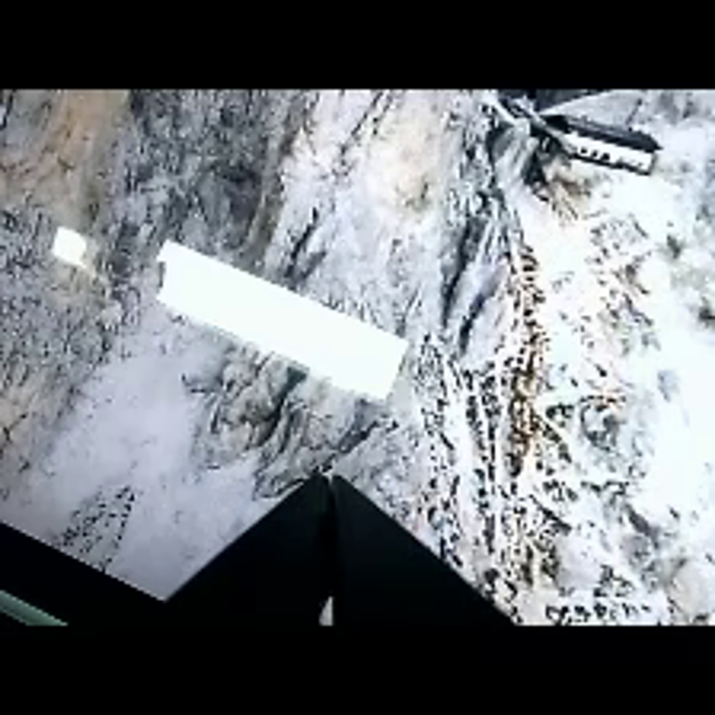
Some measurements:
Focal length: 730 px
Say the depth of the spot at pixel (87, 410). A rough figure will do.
I'd say 16 inches.

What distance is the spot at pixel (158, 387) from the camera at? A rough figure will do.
The camera is 16 inches from the spot at pixel (158, 387).

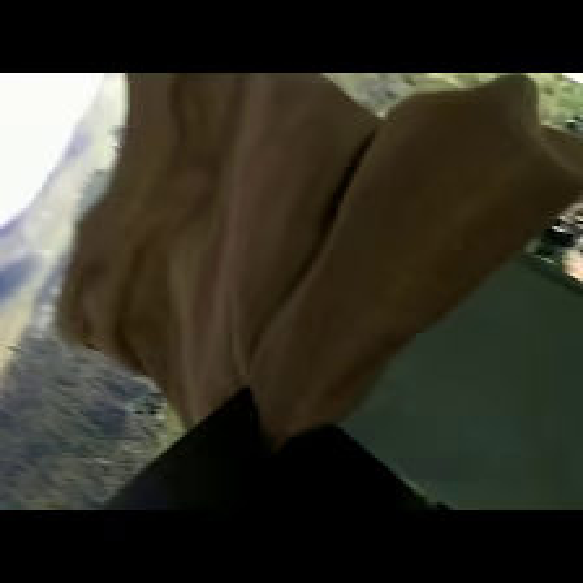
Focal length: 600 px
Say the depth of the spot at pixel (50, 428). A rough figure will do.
I'd say 19 inches.

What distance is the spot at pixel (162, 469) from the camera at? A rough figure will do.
The camera is 4 inches from the spot at pixel (162, 469).

